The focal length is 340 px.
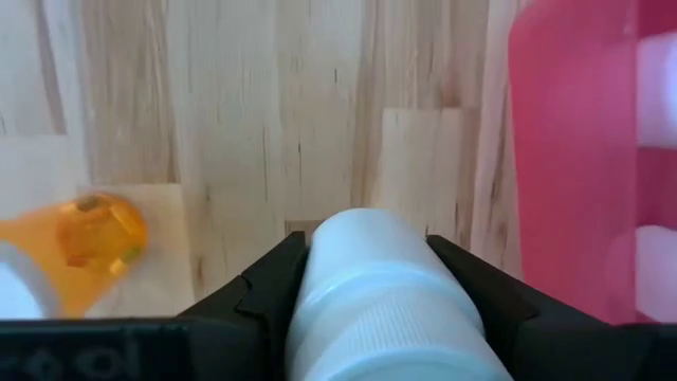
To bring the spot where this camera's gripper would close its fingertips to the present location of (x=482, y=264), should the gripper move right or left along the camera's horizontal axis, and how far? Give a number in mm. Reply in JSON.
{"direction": "right", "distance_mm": 25}

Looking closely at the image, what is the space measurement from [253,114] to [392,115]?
0.059m

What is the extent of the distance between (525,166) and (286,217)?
0.111 meters

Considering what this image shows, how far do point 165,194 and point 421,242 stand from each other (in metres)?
0.114

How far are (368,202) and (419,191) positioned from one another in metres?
0.024

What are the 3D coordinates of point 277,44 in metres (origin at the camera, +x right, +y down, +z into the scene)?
(-0.025, -0.059, 0.137)

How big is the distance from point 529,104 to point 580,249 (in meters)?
0.079

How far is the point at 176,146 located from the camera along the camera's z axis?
14.3cm

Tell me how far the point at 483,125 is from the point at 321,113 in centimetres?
7.2

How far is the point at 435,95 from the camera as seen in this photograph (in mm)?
146

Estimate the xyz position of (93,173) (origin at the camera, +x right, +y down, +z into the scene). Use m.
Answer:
(-0.104, -0.009, 0.143)

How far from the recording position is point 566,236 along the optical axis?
0.167 meters

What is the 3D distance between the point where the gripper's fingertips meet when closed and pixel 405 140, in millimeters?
61

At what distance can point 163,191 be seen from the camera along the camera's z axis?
147 millimetres

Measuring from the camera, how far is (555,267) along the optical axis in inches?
6.69

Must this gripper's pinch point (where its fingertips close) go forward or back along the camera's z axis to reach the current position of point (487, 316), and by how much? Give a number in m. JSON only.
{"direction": "back", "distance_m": 0.037}

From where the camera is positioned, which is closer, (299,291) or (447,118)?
(299,291)

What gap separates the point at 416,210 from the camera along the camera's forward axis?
0.519 ft

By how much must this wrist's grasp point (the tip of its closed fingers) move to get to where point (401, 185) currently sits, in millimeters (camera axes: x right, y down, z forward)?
(17, -23, 45)

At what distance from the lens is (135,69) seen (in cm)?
13.5

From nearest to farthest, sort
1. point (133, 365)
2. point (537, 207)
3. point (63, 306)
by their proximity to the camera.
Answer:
point (133, 365) → point (63, 306) → point (537, 207)

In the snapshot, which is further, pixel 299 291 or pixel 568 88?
pixel 568 88

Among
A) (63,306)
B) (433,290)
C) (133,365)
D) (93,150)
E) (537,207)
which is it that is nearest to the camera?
(133,365)

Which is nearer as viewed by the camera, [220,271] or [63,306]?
[63,306]

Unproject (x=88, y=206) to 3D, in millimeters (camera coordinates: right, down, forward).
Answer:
(-105, 6, 141)

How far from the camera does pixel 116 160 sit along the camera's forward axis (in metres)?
0.143

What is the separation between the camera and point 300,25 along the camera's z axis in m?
0.136
